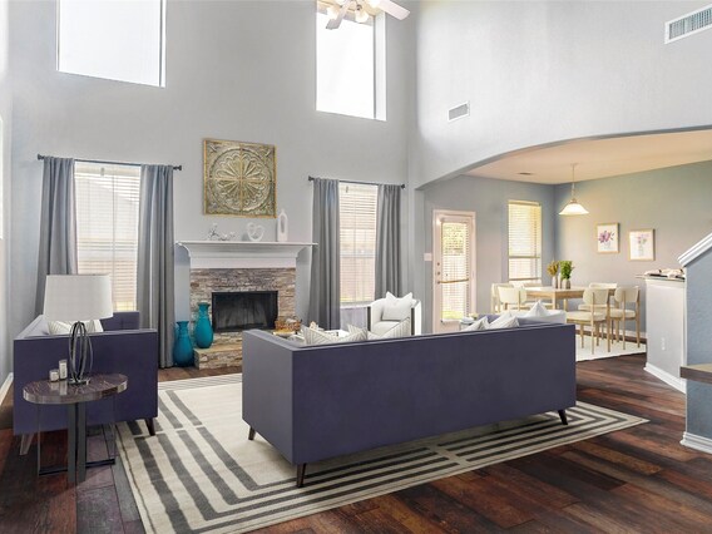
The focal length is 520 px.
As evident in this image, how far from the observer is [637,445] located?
11.8 ft

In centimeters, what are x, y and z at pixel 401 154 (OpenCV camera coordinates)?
(72, -176, 819)

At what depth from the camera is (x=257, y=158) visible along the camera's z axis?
6954 mm

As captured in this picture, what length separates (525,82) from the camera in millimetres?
6196

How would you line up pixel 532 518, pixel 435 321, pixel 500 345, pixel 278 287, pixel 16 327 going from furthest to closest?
pixel 435 321 → pixel 278 287 → pixel 16 327 → pixel 500 345 → pixel 532 518

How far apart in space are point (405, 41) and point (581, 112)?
364cm

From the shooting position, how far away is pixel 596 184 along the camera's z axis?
31.0ft

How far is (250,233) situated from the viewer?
6.80m

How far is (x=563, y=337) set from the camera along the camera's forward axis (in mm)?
3928

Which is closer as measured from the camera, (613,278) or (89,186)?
(89,186)

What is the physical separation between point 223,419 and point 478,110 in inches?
198

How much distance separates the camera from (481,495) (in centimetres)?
280

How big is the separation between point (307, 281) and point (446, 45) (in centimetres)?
391

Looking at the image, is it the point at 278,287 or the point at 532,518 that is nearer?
the point at 532,518

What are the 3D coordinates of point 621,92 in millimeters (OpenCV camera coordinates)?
(2621, -1731, 5230)

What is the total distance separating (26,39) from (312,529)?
6.05 metres

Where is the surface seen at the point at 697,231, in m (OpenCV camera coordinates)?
(5.11, -0.53, 7.94)

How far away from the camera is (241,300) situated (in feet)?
22.7

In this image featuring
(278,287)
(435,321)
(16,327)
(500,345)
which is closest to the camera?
(500,345)

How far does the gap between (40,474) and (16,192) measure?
3.81m

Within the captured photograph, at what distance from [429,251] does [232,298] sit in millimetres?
3353

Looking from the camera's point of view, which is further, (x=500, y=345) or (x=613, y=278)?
(x=613, y=278)

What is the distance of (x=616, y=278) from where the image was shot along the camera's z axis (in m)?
9.08
